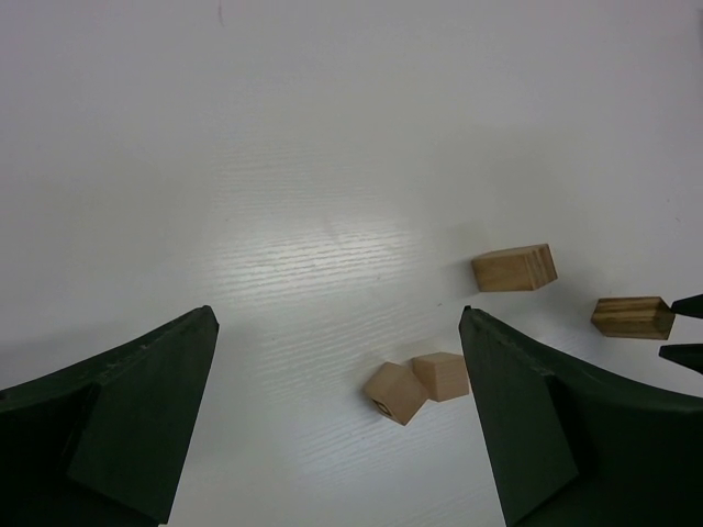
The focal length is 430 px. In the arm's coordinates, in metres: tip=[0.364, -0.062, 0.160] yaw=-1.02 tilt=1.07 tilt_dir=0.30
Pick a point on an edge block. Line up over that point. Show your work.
Edge block: at (633, 318)
Where the gripper would land: (249, 322)
Gap right in the picture ≈ 0.350 m
Gap up in the picture ≈ 0.001 m
Picture right, in the arm's axes = (cos(yaw), sin(yaw)) = (cos(-1.02), sin(-1.02)) = (0.523, -0.852)
Picture up, in the arm's axes = (-sin(yaw), cos(yaw)) = (0.852, 0.523)
Move = gap right × picture right + gap up × picture up = 0.350 × (0.523, -0.852) + 0.001 × (0.852, 0.523) = (0.184, -0.298) m
New position = tip + move = (0.364, -0.062) + (0.184, -0.298) = (0.548, -0.360) m
Length of the move = √(0.184² + (-0.298)²) = 0.350 m
Lined up before moving (within 0.02 m)? 0.350 ≥ 0.02, so no
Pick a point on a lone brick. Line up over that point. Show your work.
Lone brick: at (514, 268)
Where the gripper would land: (249, 322)
Gap right in the picture ≈ 0.192 m
Gap up in the picture ≈ 0.039 m
Picture right, in the arm's axes = (cos(yaw), sin(yaw)) = (cos(-1.02), sin(-1.02)) = (0.523, -0.852)
Picture up, in the arm's axes = (-sin(yaw), cos(yaw)) = (0.852, 0.523)
Move = gap right × picture right + gap up × picture up = 0.192 × (0.523, -0.852) + 0.039 × (0.852, 0.523) = (0.134, -0.143) m
New position = tip + move = (0.364, -0.062) + (0.134, -0.143) = (0.498, -0.205) m
Length of the move = √(0.134² + (-0.143)²) = 0.196 m
Lined up before moving (within 0.02 m)? 0.196 ≥ 0.02, so no
